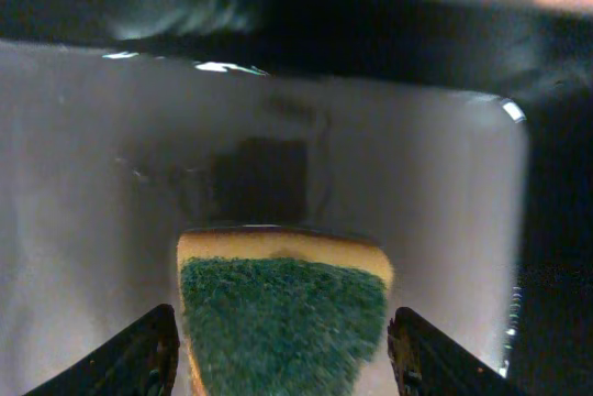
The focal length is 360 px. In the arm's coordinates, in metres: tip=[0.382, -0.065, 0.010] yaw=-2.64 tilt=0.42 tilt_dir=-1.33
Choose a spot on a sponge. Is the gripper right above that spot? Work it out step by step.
Sponge: pixel (281, 297)
Spot straight below the gripper: (280, 325)
Error right in the picture ≈ -0.001 m
Error up in the picture ≈ 0.011 m
Picture right, in the arm's axes = (cos(yaw), sin(yaw)) = (cos(-2.64), sin(-2.64)) = (-0.877, -0.481)
Picture up, in the arm's axes = (-sin(yaw), cos(yaw)) = (0.481, -0.877)
Move = error right * picture right + error up * picture up = -0.001 * (-0.877, -0.481) + 0.011 * (0.481, -0.877) = (0.006, -0.009) m
Goal = tip + move = (0.382, -0.065) + (0.006, -0.009) = (0.388, -0.074) m
Length of the move = sqrt(0.006^2 + (-0.009)^2) = 0.011 m
Lined up (within 0.02 m)? 0.011 < 0.02, so yes
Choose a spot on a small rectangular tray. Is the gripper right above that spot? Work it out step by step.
Small rectangular tray: pixel (40, 198)
Spot straight below the gripper: (280, 325)
Error right in the picture ≈ -0.069 m
Error up in the picture ≈ 0.033 m
Picture right, in the arm's axes = (cos(yaw), sin(yaw)) = (cos(-2.64), sin(-2.64)) = (-0.877, -0.481)
Picture up, in the arm's axes = (-sin(yaw), cos(yaw)) = (0.481, -0.877)
Move = error right * picture right + error up * picture up = -0.069 * (-0.877, -0.481) + 0.033 * (0.481, -0.877) = (0.076, 0.004) m
Goal = tip + move = (0.382, -0.065) + (0.076, 0.004) = (0.458, -0.061) m
Length of the move = sqrt(0.076^2 + 0.004^2) = 0.076 m
Lined up (within 0.02 m)? 0.076 >= 0.02, so no
